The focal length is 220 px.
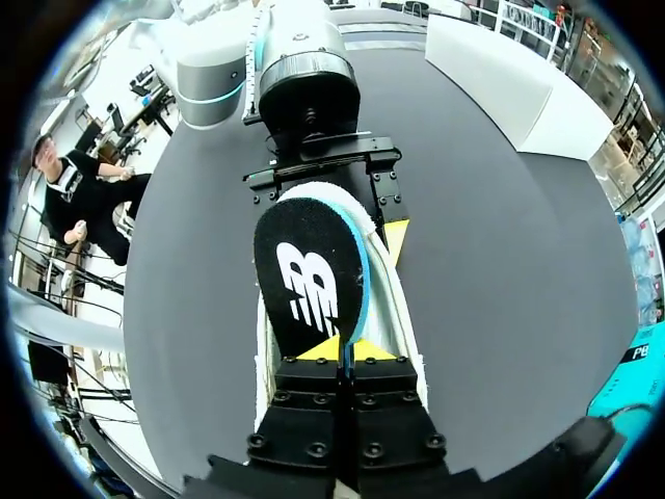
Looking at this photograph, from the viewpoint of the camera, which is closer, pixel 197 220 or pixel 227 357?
pixel 227 357

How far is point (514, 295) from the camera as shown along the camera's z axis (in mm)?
172

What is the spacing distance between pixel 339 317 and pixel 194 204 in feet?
0.94

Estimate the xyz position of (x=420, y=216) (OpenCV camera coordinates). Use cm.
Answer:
(7.4, -4.0, 21.0)

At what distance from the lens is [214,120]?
22.6cm

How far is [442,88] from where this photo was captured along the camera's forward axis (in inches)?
11.72

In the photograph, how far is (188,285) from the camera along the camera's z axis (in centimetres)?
21.1

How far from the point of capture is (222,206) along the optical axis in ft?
0.80

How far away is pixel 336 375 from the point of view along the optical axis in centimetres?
7.5

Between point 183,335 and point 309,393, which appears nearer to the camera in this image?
point 309,393

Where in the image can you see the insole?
(309,274)

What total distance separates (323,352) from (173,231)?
29.8 centimetres

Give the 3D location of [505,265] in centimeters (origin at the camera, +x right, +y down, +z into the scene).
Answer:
(16.4, 1.0, 18.4)

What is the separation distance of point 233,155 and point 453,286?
0.34m

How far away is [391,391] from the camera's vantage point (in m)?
0.07

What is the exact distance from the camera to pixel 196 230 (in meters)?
0.24

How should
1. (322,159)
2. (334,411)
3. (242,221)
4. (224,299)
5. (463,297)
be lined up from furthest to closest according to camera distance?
(242,221), (224,299), (463,297), (322,159), (334,411)

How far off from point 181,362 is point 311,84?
29.7cm
